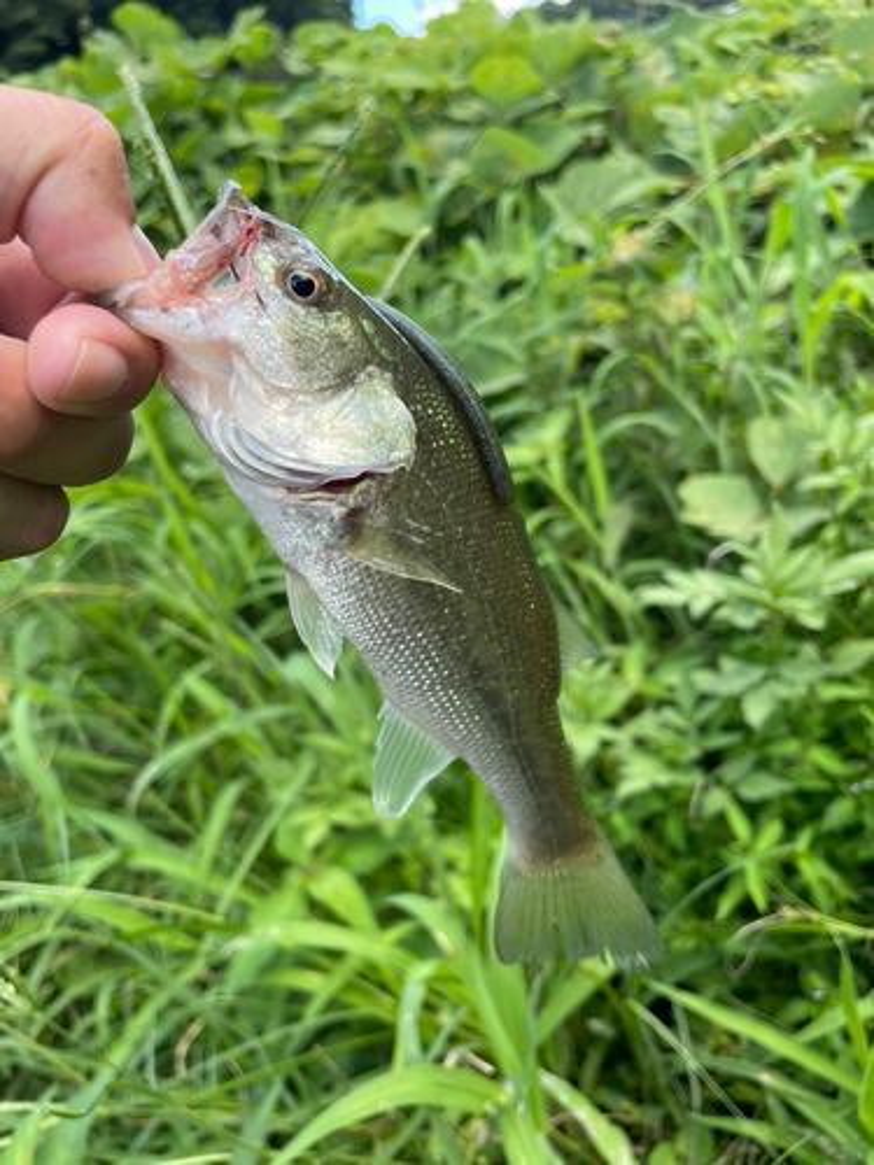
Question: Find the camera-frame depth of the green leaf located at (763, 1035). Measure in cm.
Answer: Roughly 37.3 centimeters.

